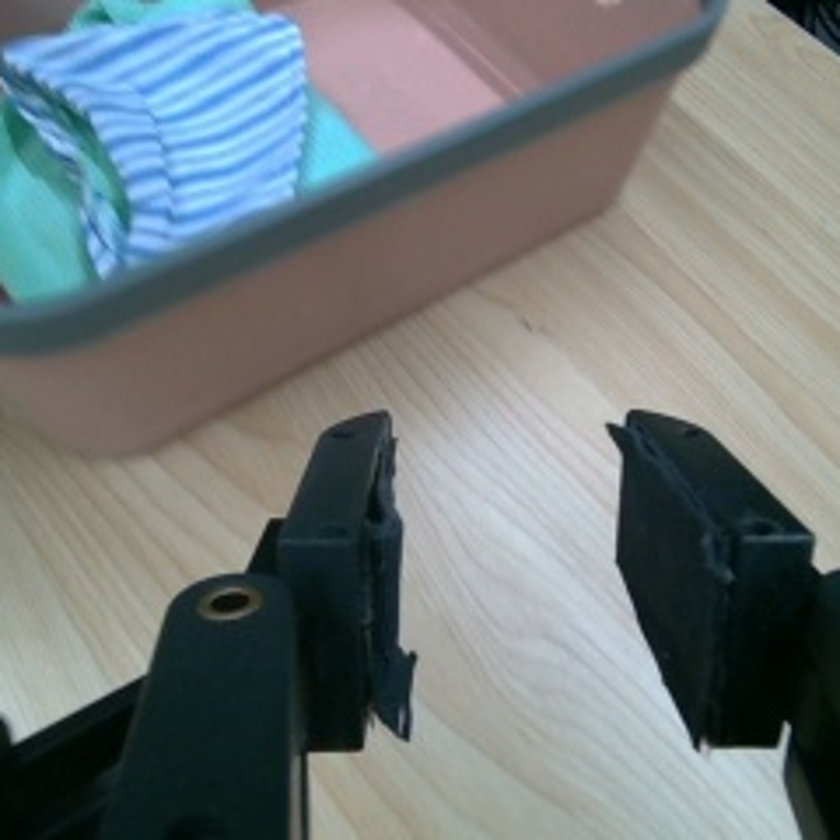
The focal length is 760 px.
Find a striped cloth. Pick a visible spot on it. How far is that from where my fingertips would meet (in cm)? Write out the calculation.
Where the fingertips would meet: at (503, 463), depth: about 11.2 cm
Striped cloth: at (162, 103), depth: about 27.1 cm
Forward = object depth - fingertip depth = 27.1 - 11.2 = 15.9 cm
Right of the fingertips: about -10.9 cm
Down from the fingertips: about -12.0 cm
Total distance = sqrt(forward^2 + right^2 + down^2) = sqrt(15.9^2 + (-10.9)^2 + (-12.0)^2) = 22.7 cm
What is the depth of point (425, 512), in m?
0.25
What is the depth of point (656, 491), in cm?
8.7
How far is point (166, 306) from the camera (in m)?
0.18
